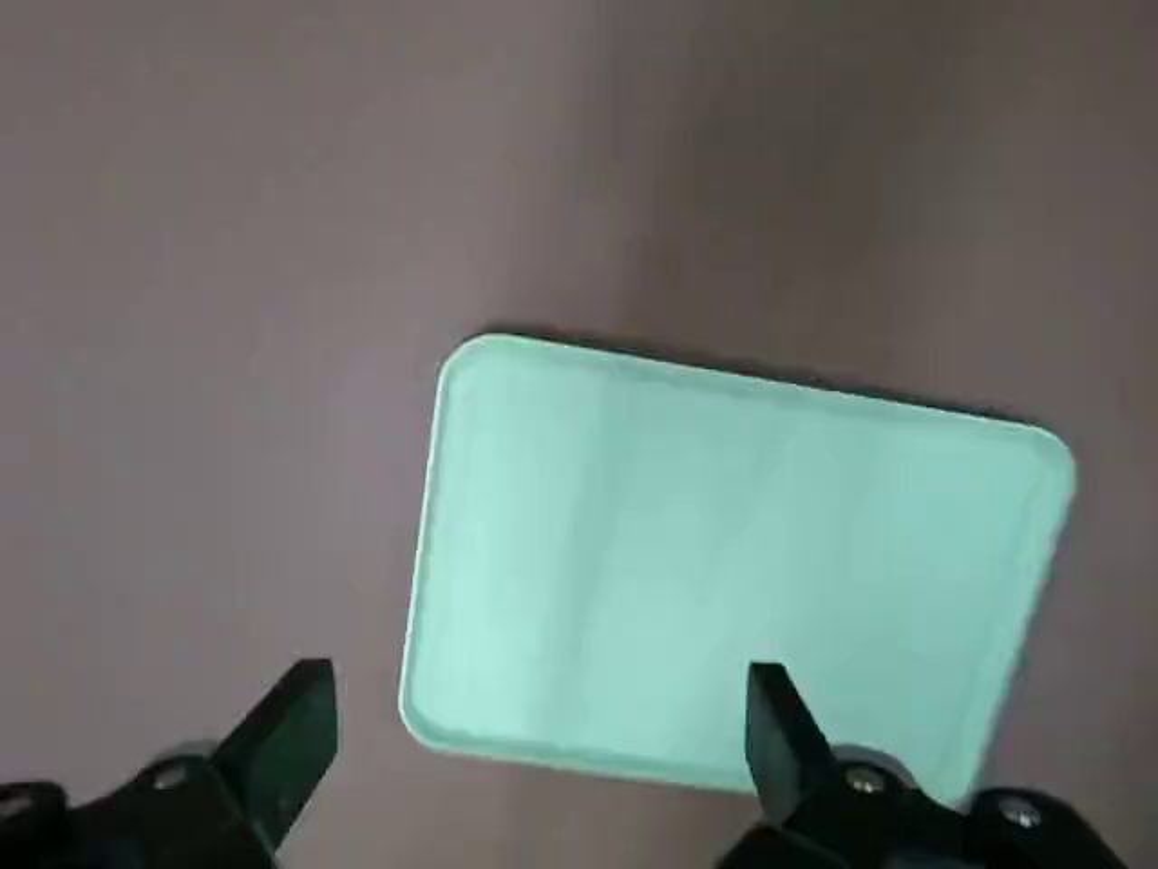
[request] What is the depth value of the green tray?
[reply] 42.6 centimeters
